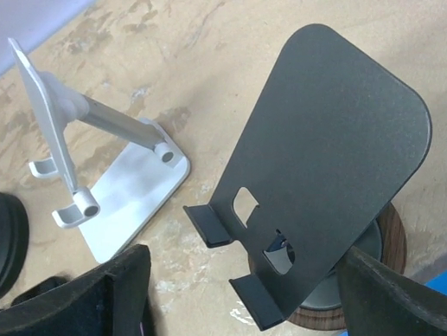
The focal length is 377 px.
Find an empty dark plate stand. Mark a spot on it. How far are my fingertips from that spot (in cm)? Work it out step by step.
Where the fingertips would meet: pixel (242, 252), depth ≈ 15.0 cm
Empty dark plate stand: pixel (326, 165), depth ≈ 13.0 cm
Ahead = object depth - fingertip depth = 13.0 - 15.0 = -2.0 cm
Right of the fingertips ≈ 2.9 cm
Down from the fingertips ≈ -3.2 cm
Straight-line distance = √(ahead² + right² + down²) = √((-2.0)² + 2.9² + (-3.2)²) = 4.8 cm
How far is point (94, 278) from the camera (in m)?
0.106
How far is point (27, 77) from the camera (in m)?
0.192
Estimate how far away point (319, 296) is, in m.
0.209
